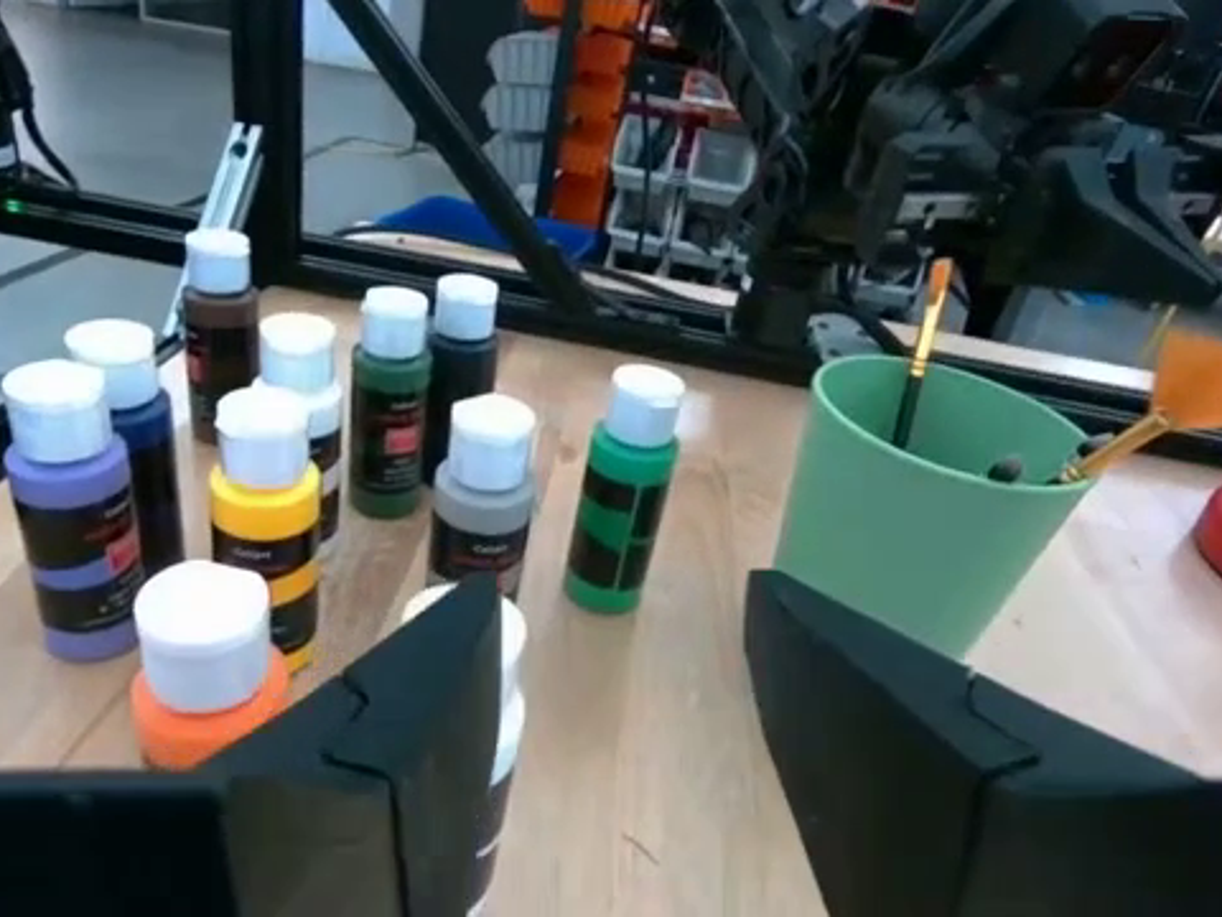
Prompt: Is the width of the white cap at column 207, row 599 shorter than 50 millimetres?
Response: yes

Prompt: If the white cap at column 207, row 599 marks the destination, how far should the orange white-capped bottle at column 212, row 678 travel left/right, up/down and forward/back as the camera sees it?
Response: 2 millimetres to the left, 16 millimetres up, 3 millimetres forward

